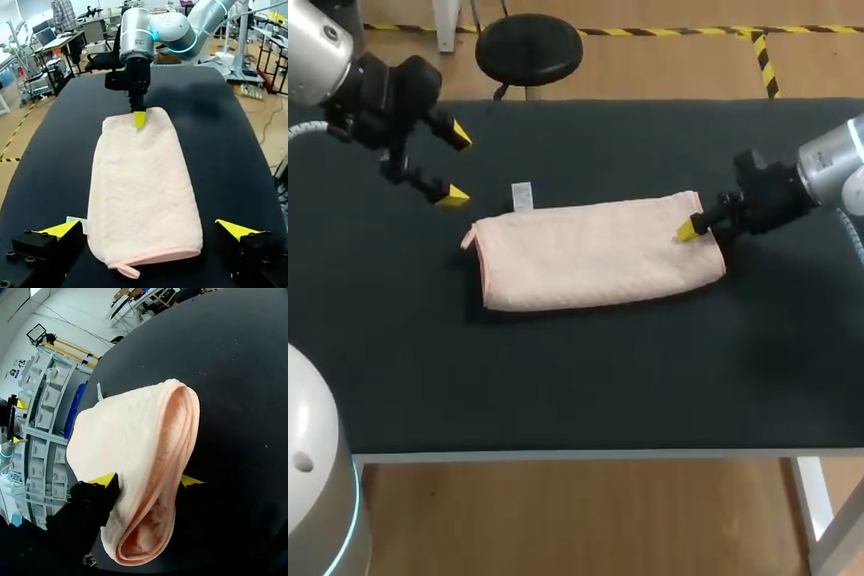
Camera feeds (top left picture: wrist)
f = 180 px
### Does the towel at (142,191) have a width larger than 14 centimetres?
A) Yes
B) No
A

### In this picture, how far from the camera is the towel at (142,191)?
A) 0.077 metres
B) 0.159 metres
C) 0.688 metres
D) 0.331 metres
D

